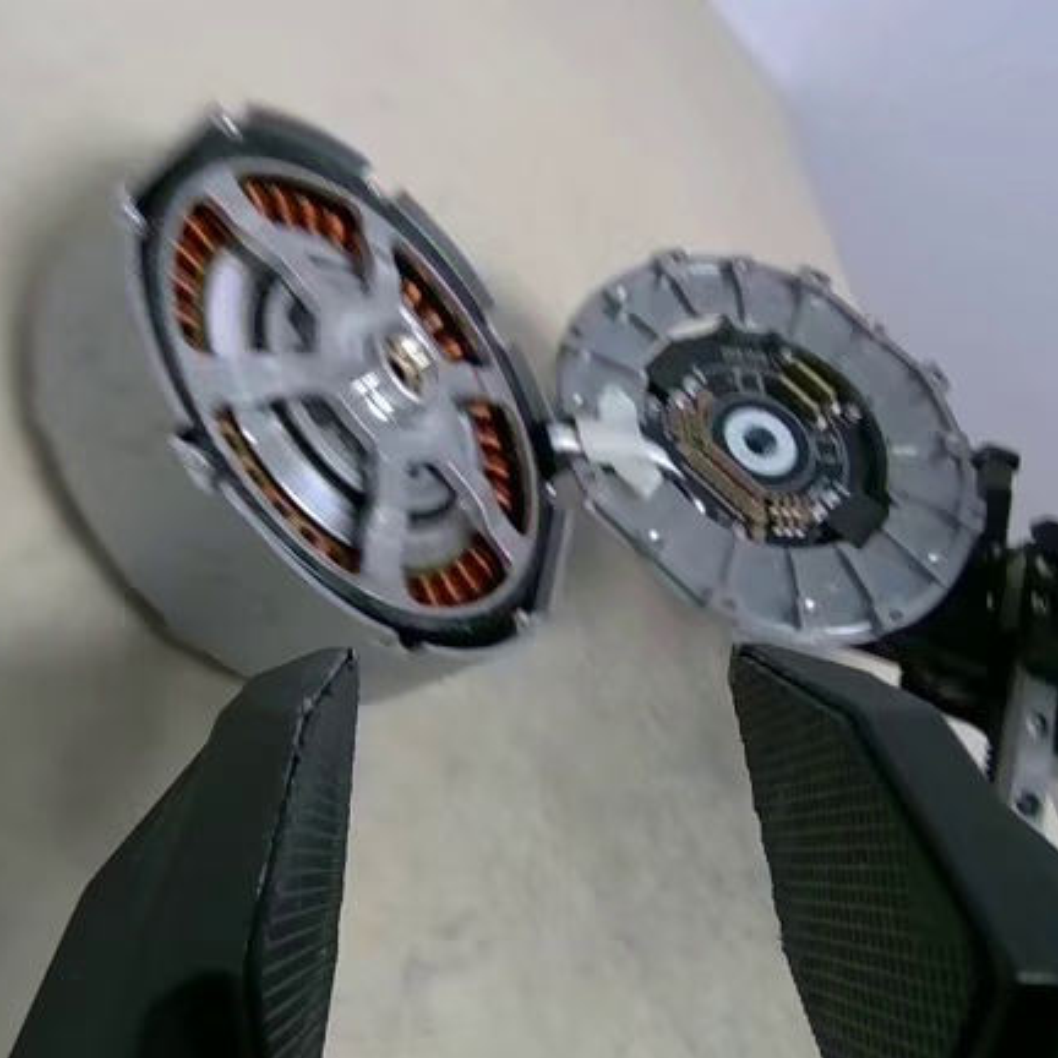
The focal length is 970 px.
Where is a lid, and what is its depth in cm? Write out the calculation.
Pixel: (750, 434)
Edges: (590, 301), (944, 592)
Span in the image = sqrt((944 - 590)**2 + (592 - 301)**2) = 458 px
Actual span ~ 9.0 cm
Distance = focal length * actual span / span in the image = 970 * 9.0 / 458 = 19.1 cm
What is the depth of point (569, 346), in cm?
18.9
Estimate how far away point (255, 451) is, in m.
0.12
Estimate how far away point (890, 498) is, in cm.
19.5
